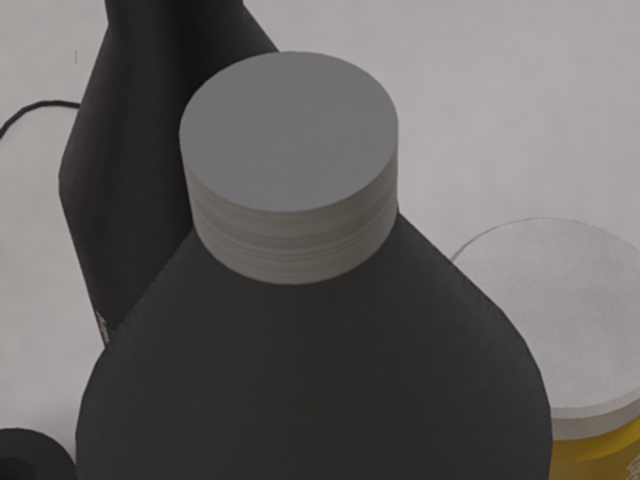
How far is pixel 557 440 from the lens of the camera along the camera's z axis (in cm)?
33.8

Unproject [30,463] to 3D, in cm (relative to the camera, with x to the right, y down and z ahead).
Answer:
(-10.7, 8.3, 47.4)

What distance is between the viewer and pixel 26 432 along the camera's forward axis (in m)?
0.482

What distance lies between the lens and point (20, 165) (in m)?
0.592

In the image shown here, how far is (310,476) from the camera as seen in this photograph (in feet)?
0.639

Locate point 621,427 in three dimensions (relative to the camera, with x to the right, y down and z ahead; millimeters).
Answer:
(80, 50, 340)

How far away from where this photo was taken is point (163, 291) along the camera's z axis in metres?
0.205

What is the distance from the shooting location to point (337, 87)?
179mm

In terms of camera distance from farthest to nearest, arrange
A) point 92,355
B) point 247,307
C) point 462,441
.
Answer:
point 92,355 → point 462,441 → point 247,307

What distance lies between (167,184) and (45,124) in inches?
12.70

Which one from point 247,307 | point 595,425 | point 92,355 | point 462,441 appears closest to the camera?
point 247,307

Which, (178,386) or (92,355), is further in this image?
(92,355)

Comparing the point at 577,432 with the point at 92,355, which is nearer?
the point at 577,432

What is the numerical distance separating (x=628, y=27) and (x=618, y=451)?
1.129ft

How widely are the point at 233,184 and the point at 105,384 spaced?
0.229 feet

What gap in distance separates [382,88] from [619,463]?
20.1 cm

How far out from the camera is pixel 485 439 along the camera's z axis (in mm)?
210

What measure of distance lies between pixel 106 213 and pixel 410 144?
0.970ft

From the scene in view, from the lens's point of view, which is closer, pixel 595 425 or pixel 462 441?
pixel 462 441

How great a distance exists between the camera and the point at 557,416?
0.326m

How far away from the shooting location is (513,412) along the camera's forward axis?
21.8 cm

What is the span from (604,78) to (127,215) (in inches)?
14.23

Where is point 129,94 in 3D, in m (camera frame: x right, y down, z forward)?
(-0.044, -0.034, 0.295)
